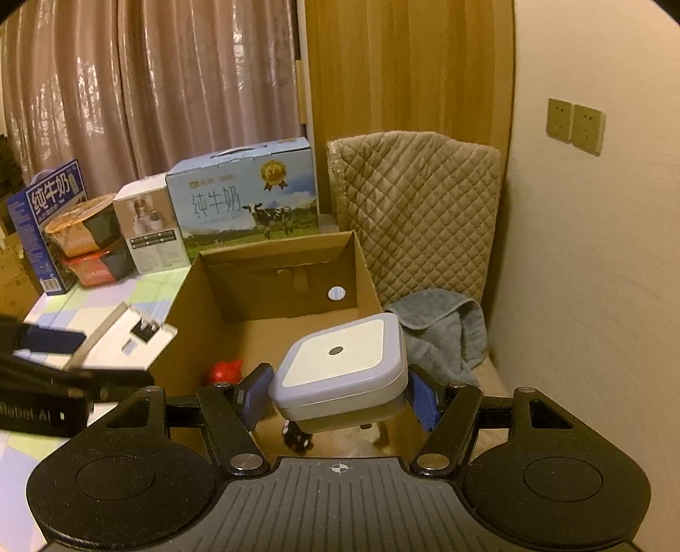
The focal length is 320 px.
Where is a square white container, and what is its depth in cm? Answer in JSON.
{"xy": [343, 376], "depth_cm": 11.7}
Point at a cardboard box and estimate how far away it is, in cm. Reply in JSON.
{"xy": [244, 301], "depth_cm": 44.5}
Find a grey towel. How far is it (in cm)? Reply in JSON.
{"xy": [445, 330], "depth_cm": 72.8}
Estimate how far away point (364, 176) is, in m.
0.653
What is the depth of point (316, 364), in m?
0.133
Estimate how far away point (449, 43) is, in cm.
51.7
